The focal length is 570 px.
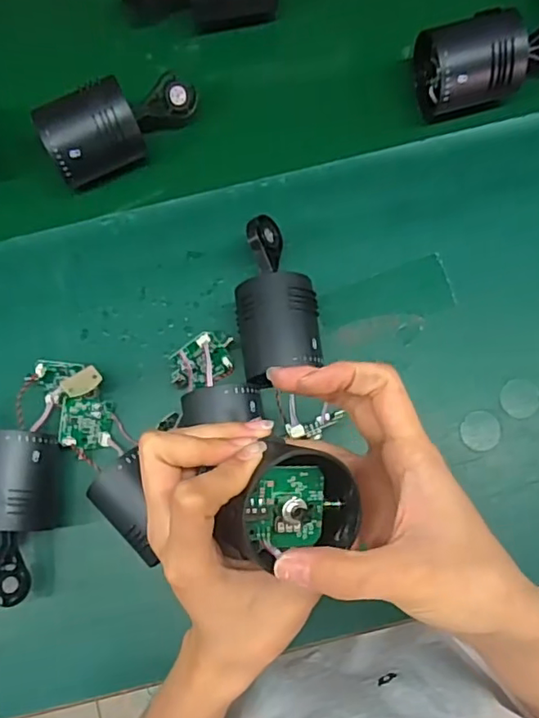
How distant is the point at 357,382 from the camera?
25.6cm

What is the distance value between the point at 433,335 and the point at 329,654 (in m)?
0.257

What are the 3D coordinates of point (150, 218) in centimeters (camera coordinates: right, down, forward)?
(-9.1, -10.3, 46.5)

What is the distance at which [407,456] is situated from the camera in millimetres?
237

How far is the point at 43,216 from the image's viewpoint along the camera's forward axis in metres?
0.609

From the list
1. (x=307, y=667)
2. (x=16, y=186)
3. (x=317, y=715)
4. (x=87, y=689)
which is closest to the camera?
(x=317, y=715)

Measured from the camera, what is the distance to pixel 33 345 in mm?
442

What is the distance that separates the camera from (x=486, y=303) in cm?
44.5

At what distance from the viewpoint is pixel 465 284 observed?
0.450 meters

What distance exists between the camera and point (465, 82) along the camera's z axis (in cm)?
45.0

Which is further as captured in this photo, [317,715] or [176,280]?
[176,280]

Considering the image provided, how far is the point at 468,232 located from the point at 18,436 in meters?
0.359

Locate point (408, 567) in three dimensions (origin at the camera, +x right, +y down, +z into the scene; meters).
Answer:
(0.054, 0.080, 0.211)

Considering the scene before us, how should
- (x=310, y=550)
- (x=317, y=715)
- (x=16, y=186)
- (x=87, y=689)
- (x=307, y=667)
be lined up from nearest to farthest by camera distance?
1. (x=310, y=550)
2. (x=317, y=715)
3. (x=307, y=667)
4. (x=87, y=689)
5. (x=16, y=186)

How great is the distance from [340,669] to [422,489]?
9.17 inches

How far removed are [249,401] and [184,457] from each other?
0.143 m

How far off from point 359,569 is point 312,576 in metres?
0.019

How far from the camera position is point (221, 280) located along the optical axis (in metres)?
0.453

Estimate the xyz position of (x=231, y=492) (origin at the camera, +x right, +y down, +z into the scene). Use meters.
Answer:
(-0.014, 0.052, 0.215)

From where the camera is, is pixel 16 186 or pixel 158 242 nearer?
pixel 158 242

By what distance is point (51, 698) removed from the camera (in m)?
0.416

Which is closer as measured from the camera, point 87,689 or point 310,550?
point 310,550

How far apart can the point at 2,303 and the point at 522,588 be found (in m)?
0.405
